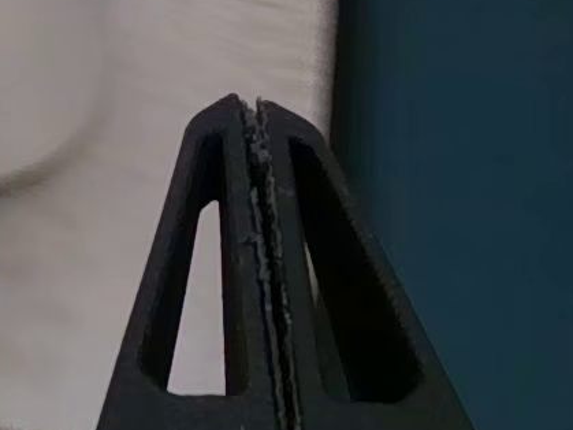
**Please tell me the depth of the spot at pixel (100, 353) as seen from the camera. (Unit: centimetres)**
Roughly 49.9 centimetres.

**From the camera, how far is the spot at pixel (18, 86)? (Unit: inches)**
Looks like 19.4 inches.

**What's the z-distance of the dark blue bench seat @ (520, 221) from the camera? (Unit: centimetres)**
Its depth is about 102.4 centimetres.

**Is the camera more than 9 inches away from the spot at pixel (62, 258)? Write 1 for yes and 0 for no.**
1

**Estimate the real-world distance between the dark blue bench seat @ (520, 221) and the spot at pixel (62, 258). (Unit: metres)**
It comes to 0.631 metres.

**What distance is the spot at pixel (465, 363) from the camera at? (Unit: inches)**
Depth: 35.4 inches.

